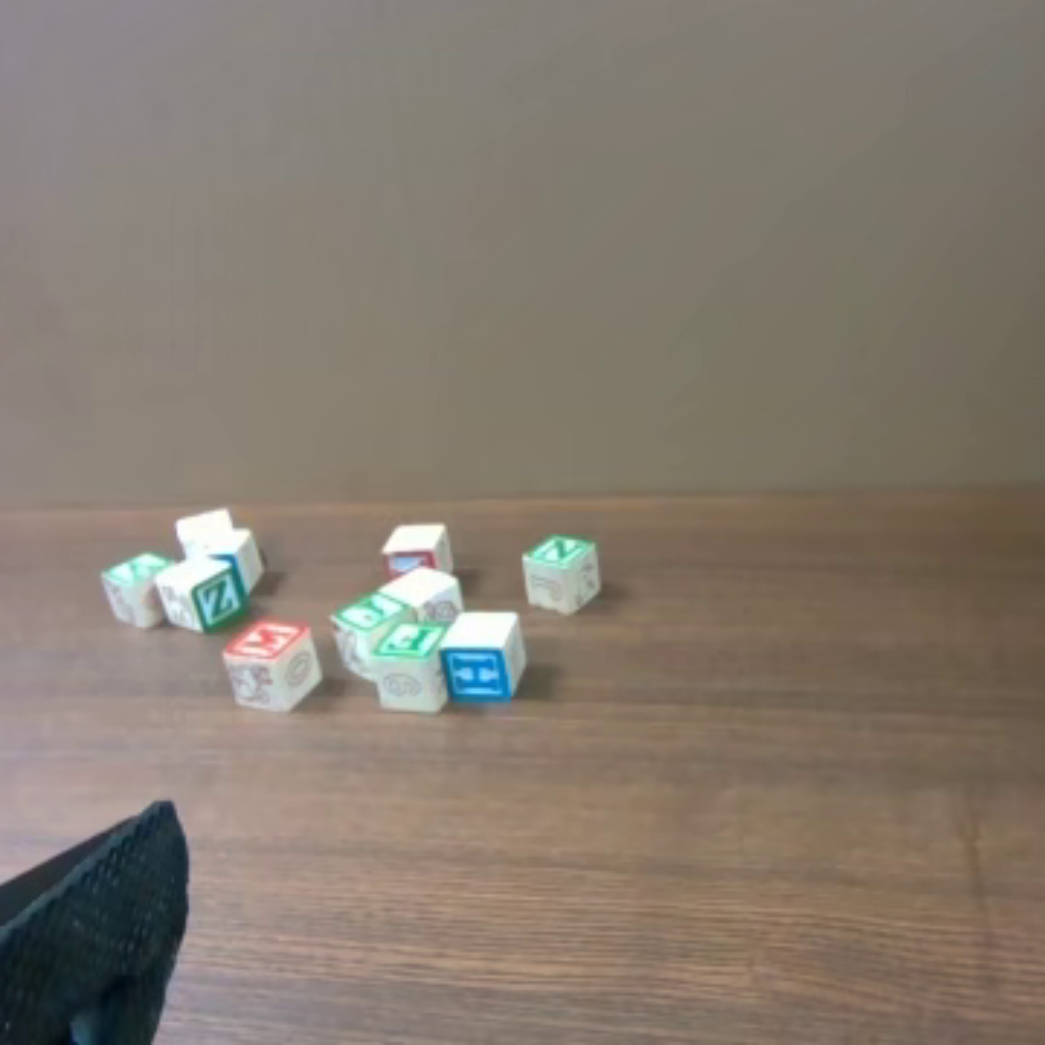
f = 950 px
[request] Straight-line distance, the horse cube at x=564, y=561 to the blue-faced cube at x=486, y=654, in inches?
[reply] 3.4in
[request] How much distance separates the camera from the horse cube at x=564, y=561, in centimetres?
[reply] 49.8cm
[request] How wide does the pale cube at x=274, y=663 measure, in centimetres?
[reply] 3.9cm
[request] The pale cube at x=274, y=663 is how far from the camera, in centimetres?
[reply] 43.5cm
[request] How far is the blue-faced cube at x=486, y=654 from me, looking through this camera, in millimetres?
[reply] 429mm
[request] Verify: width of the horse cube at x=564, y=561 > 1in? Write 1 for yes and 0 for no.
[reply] 1
